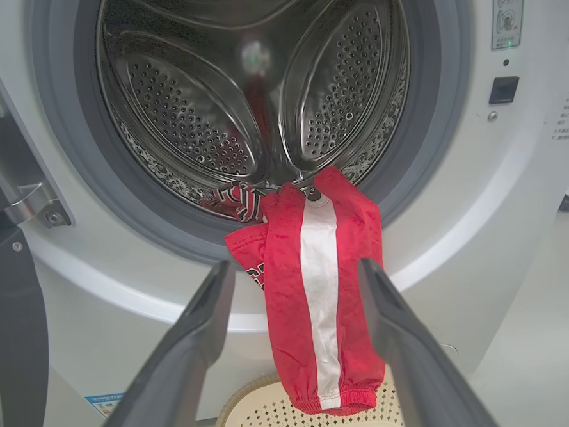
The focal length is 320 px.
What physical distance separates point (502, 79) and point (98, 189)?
1.112ft

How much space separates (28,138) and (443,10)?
318 mm

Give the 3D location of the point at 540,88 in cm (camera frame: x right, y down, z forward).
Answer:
(20.3, -10.0, 23.7)

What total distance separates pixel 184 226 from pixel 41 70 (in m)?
0.159

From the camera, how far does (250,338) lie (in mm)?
345

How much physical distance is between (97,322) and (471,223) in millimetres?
380

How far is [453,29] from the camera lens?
22.2 centimetres

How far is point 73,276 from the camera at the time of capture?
284 mm

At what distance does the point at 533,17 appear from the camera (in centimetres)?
21.4

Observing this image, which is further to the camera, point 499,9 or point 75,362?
point 75,362

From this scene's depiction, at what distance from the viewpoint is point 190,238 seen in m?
0.298

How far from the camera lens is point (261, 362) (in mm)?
372

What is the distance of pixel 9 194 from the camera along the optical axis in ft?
0.729

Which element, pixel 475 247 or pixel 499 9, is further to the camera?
pixel 475 247

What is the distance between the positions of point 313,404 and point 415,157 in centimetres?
26.1

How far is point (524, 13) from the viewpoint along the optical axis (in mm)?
212

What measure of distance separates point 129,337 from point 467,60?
0.397 meters

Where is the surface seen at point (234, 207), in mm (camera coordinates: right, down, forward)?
(-55, -7, 347)

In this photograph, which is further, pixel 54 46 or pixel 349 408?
pixel 349 408

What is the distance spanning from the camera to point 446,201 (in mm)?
307

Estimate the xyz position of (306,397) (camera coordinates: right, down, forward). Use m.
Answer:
(0.022, 0.182, 0.310)
